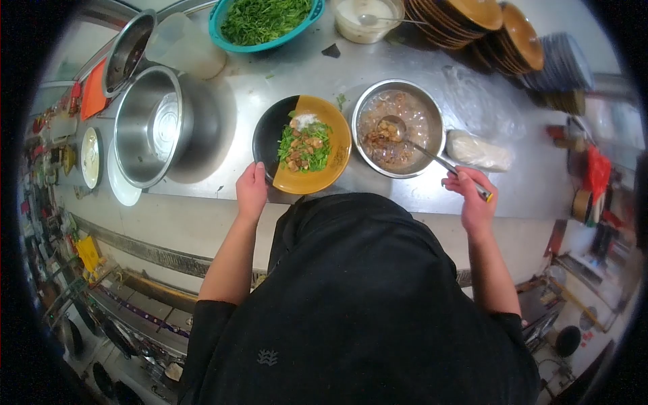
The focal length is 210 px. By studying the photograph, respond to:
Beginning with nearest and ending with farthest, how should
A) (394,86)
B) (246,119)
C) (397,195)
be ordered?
(394,86), (246,119), (397,195)

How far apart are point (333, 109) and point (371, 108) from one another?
0.095 metres

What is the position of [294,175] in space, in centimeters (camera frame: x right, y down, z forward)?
(-9.1, -5.8, 46.4)

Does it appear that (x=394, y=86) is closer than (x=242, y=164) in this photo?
Yes

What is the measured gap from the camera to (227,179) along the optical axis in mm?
519

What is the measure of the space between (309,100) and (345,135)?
115mm

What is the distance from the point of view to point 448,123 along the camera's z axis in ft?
1.680

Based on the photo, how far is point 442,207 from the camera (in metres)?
0.582

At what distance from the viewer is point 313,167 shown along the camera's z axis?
0.493 meters

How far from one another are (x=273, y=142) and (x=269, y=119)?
6.1 cm

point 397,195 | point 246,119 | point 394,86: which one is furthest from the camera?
point 397,195

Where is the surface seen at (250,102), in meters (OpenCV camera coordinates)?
(-0.221, -0.260, 0.470)

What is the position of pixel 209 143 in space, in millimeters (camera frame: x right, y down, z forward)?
(-349, -160, 489)

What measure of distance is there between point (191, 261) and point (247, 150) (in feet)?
5.095

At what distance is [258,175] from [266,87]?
248 millimetres

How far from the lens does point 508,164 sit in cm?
49.6

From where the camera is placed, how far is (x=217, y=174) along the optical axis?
512mm

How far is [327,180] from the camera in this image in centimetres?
46.1

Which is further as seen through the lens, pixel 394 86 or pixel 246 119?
pixel 246 119

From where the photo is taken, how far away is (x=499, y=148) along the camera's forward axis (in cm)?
47.3

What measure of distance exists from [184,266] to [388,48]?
206.8cm

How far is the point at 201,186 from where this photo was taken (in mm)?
522

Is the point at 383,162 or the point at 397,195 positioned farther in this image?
the point at 397,195
